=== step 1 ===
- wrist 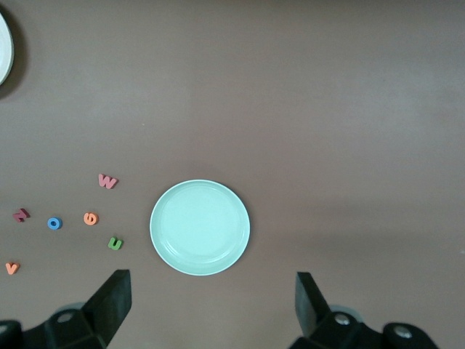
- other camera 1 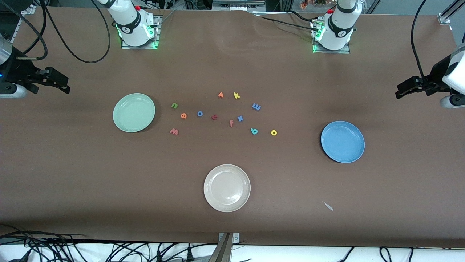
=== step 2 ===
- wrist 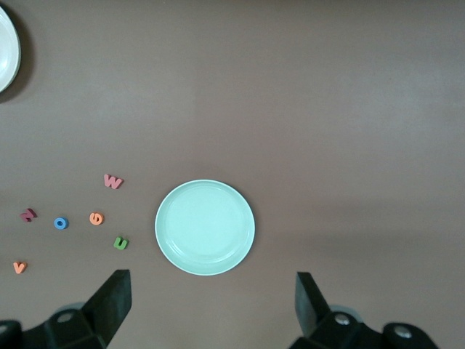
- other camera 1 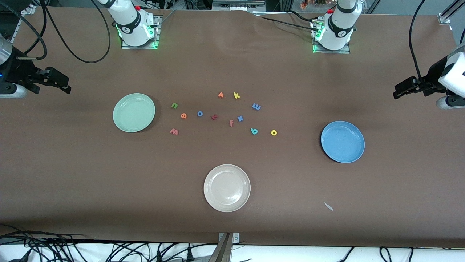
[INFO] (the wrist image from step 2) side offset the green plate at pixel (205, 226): Left by 4.5 cm
